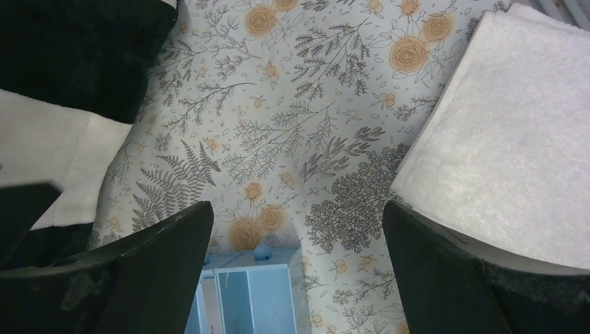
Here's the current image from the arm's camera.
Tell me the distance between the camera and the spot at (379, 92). Maybe 33.5 cm.
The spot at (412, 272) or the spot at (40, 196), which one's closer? That would be the spot at (412, 272).
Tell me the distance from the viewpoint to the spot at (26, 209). Depth: 19.6 cm.
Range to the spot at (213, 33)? The depth is 38.5 cm.
